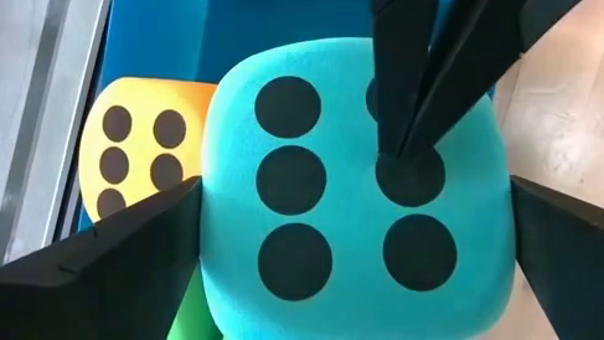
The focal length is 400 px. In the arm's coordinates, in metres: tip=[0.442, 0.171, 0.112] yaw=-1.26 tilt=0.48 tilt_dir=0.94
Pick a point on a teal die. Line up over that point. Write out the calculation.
Teal die: at (341, 202)
Spot straight below the gripper: (356, 190)
Error right in the picture ≈ -0.001 m
Error up in the picture ≈ -0.001 m
Picture right, in the arm's axes = (cos(yaw), sin(yaw)) = (cos(-1.26), sin(-1.26)) = (0.306, -0.952)
Picture up, in the arm's axes = (-sin(yaw), cos(yaw)) = (0.952, 0.306)
Move = error right × picture right + error up × picture up = -0.001 × (0.306, -0.952) + (-0.001) × (0.952, 0.306) = (-0.001, 0.001) m
Target = tip + move = (0.442, 0.171) + (-0.001, 0.001) = (0.441, 0.172) m
Length of the move = √((-0.001)² + 0.001²) = 0.001 m
Lined up already (within 0.02 m)? 0.001 < 0.02, so yes
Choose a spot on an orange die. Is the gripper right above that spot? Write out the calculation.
Orange die: at (124, 153)
Spot straight below the gripper: (356, 190)
Error right in the picture ≈ -0.116 m
Error up in the picture ≈ 0.008 m
Picture right, in the arm's axes = (cos(yaw), sin(yaw)) = (cos(-1.26), sin(-1.26)) = (0.306, -0.952)
Picture up, in the arm's axes = (-sin(yaw), cos(yaw)) = (0.952, 0.306)
Move = error right × picture right + error up × picture up = -0.116 × (0.306, -0.952) + 0.008 × (0.952, 0.306) = (-0.028, 0.113) m
Target = tip + move = (0.442, 0.171) + (-0.028, 0.113) = (0.414, 0.284) m
Length of the move = √((-0.028)² + 0.113²) = 0.116 m
Lined up (within 0.02 m)? 0.116 ≥ 0.02, so no
